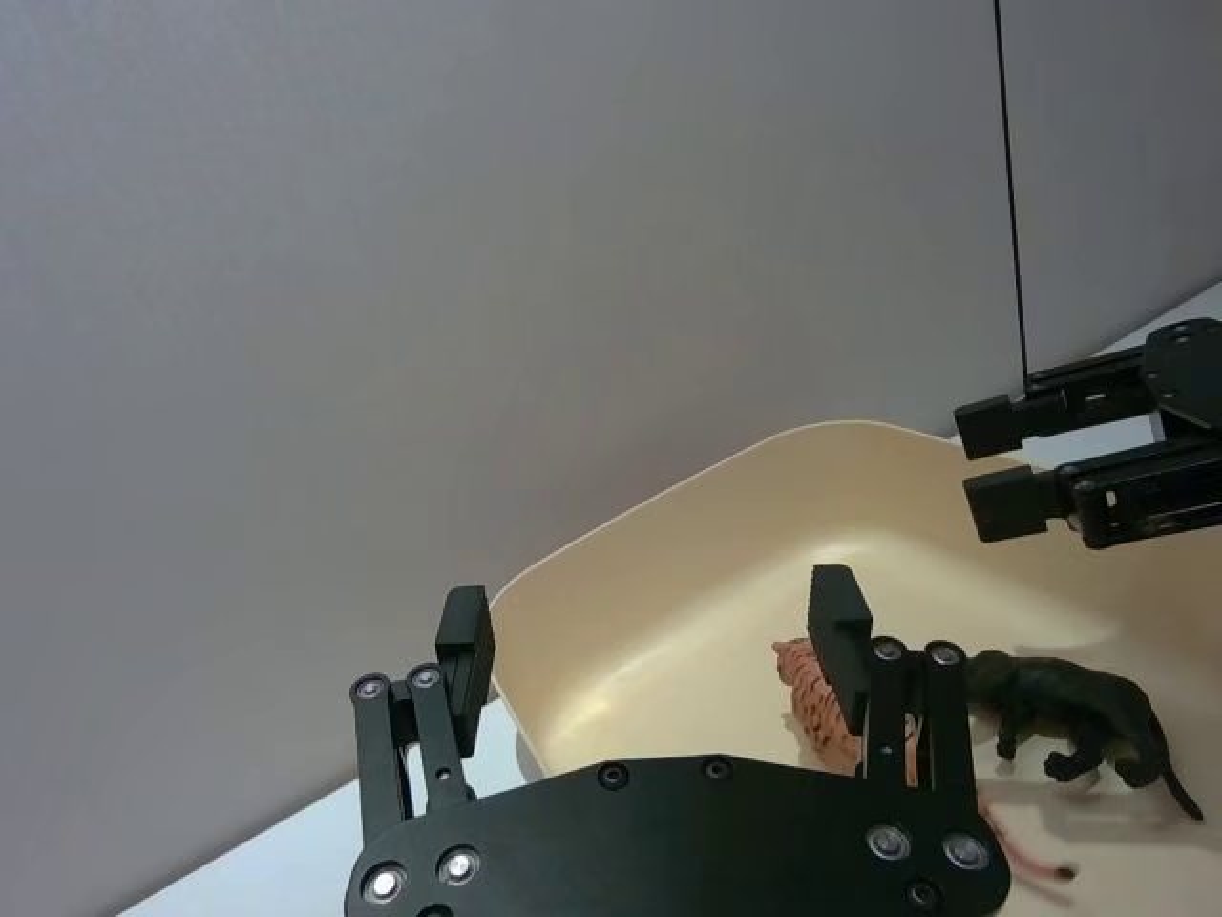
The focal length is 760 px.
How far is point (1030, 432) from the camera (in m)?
0.264
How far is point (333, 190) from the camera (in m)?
0.317
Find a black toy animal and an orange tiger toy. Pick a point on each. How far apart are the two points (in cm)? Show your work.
Black toy animal: at (1096, 705), depth ≈ 28.0 cm
Orange tiger toy: at (812, 698), depth ≈ 29.6 cm
Gap across the image ≈ 10.4 cm
Depth gap = 29.6 − 28.0 = 1.6 cm
Straight-line distance = √(gap across the image² + depth gap²) = √(10.4² + 1.6²) = 10.5 cm
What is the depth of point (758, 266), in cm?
43.0
